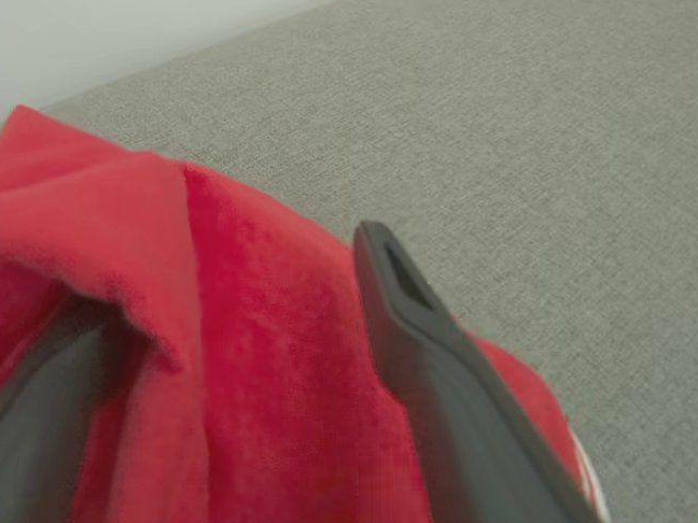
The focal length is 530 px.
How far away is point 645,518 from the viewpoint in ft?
0.621

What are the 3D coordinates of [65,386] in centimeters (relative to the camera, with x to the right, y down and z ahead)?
(-4.1, 1.9, 7.2)

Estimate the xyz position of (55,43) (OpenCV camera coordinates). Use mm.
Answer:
(-182, -138, 296)

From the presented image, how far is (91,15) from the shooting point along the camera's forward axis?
0.981ft

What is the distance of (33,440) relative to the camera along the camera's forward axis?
0.210 ft

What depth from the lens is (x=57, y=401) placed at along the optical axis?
0.070 meters

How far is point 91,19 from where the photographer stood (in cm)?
30.1

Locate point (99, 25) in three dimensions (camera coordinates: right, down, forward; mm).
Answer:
(-157, -153, 307)

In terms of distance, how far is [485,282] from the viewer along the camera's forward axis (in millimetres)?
225

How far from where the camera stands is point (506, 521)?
0.216 ft

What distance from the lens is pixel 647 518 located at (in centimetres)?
18.9

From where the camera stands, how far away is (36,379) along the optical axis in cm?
7.0
